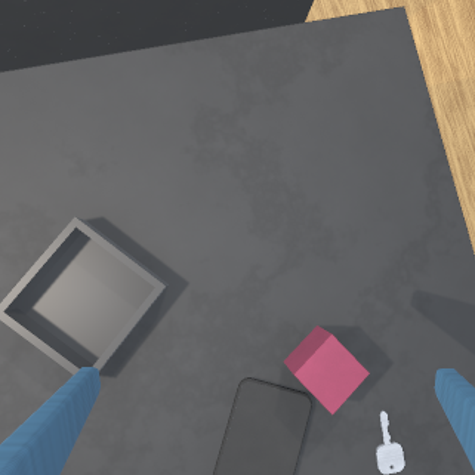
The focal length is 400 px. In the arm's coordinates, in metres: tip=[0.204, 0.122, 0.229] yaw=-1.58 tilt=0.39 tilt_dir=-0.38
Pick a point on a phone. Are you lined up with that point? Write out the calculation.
Phone: at (261, 443)
Going straight down, the gripper lands at: (225, 300)
Error right in the picture ~ 0.032 m
Error up in the picture ~ -0.128 m
Picture right, in the arm's axes = (cos(yaw), sin(yaw)) = (cos(-1.58), sin(-1.58)) = (-0.009, -1.000)
Picture up, in the arm's axes = (-sin(yaw), cos(yaw)) = (1.000, -0.009)
Move = error right * picture right + error up * picture up = 0.032 * (-0.009, -1.000) + (-0.128) * (1.000, -0.009) = (-0.128, -0.031) m
Target = tip + move = (0.204, 0.122) + (-0.128, -0.031) = (0.076, 0.091) m
Distance to move = sqrt((-0.128)**2 + (-0.031)**2) = 0.132 m
Lined up (within 0.02 m)? 0.132 >= 0.02, so no
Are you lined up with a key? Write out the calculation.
Key: at (388, 452)
Going straight down, the gripper lands at: (225, 300)
Error right in the picture ~ 0.155 m
Error up in the picture ~ -0.146 m
Picture right, in the arm's axes = (cos(yaw), sin(yaw)) = (cos(-1.58), sin(-1.58)) = (-0.009, -1.000)
Picture up, in the arm's axes = (-sin(yaw), cos(yaw)) = (1.000, -0.009)
Move = error right * picture right + error up * picture up = 0.155 * (-0.009, -1.000) + (-0.146) * (1.000, -0.009) = (-0.147, -0.154) m
Target = tip + move = (0.204, 0.122) + (-0.147, -0.154) = (0.057, -0.032) m
Distance to move = sqrt((-0.147)**2 + (-0.154)**2) = 0.213 m
Lined up (within 0.02 m)? 0.213 >= 0.02, so no
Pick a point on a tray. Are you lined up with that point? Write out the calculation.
Tray: at (80, 298)
Going straight down, the gripper lands at: (225, 300)
Error right in the picture ~ -0.131 m
Error up in the picture ~ 0.005 m
Picture right, in the arm's axes = (cos(yaw), sin(yaw)) = (cos(-1.58), sin(-1.58)) = (-0.009, -1.000)
Picture up, in the arm's axes = (-sin(yaw), cos(yaw)) = (1.000, -0.009)
Move = error right * picture right + error up * picture up = -0.131 * (-0.009, -1.000) + 0.005 * (1.000, -0.009) = (0.006, 0.131) m
Target = tip + move = (0.204, 0.122) + (0.006, 0.131) = (0.210, 0.253) m
Distance to move = sqrt(0.006**2 + 0.131**2) = 0.131 m
Lined up (within 0.02 m)? 0.131 >= 0.02, so no
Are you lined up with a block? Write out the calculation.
Block: at (326, 369)
Going straight down, the gripper lands at: (225, 300)
Error right in the picture ~ 0.084 m
Error up in the picture ~ -0.054 m
Picture right, in the arm's axes = (cos(yaw), sin(yaw)) = (cos(-1.58), sin(-1.58)) = (-0.009, -1.000)
Picture up, in the arm's axes = (-sin(yaw), cos(yaw)) = (1.000, -0.009)
Move = error right * picture right + error up * picture up = 0.084 * (-0.009, -1.000) + (-0.054) * (1.000, -0.009) = (-0.055, -0.084) m
Target = tip + move = (0.204, 0.122) + (-0.055, -0.084) = (0.149, 0.038) m
Distance to move = sqrt((-0.055)**2 + (-0.084)**2) = 0.100 m
Lined up (within 0.02 m)? 0.100 >= 0.02, so no
